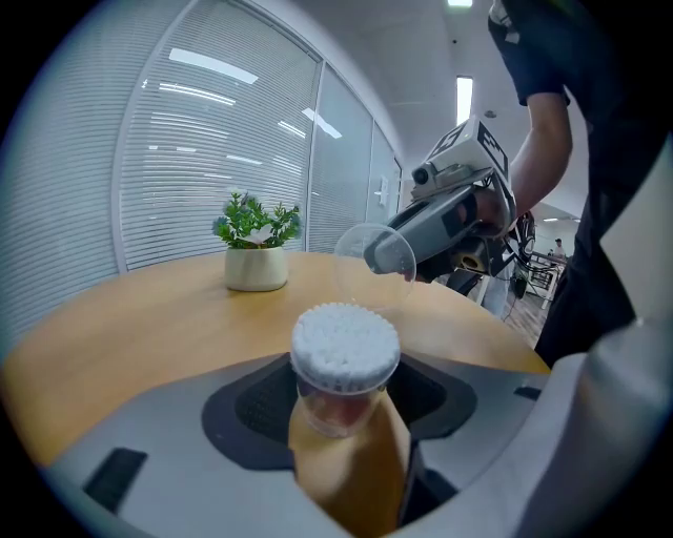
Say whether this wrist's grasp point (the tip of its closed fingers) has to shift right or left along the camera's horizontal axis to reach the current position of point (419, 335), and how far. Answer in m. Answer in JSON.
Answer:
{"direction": "right", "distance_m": 0.097}

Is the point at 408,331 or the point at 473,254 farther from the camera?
the point at 408,331

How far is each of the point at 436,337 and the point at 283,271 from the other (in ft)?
0.929

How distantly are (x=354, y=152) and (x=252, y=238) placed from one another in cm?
172.4

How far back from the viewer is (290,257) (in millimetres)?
563

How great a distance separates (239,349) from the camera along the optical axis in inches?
5.57

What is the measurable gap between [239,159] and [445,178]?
935 mm

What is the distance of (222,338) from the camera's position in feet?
0.493

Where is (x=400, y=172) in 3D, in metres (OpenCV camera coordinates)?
(1.377, -2.149, 3.047)

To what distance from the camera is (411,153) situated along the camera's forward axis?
298.5 cm

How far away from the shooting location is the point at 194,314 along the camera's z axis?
0.181 m

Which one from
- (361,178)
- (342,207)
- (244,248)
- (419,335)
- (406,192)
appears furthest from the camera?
(406,192)

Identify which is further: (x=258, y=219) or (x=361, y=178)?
(x=361, y=178)

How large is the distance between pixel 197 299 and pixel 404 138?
4.367 meters

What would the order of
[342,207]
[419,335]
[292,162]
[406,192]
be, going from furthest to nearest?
[406,192] > [342,207] > [292,162] > [419,335]

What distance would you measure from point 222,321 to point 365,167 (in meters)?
2.079

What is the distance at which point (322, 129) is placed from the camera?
3.328 feet

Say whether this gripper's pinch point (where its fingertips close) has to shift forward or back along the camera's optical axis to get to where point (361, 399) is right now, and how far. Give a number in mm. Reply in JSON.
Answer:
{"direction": "back", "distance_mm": 52}

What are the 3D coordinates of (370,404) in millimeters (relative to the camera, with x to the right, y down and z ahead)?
(16, 66, 63)

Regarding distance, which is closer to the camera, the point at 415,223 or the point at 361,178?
the point at 415,223

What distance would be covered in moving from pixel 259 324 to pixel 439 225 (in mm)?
222

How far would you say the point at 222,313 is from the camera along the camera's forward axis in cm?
19.7

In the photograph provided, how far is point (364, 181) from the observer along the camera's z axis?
176.7cm

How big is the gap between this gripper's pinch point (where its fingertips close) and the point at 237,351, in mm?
121

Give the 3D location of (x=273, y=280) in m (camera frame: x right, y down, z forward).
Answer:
(-0.119, 0.020, 0.283)

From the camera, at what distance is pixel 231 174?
0.638m

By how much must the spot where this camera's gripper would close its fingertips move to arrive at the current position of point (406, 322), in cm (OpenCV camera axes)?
(9.2, 2.3, 10.4)
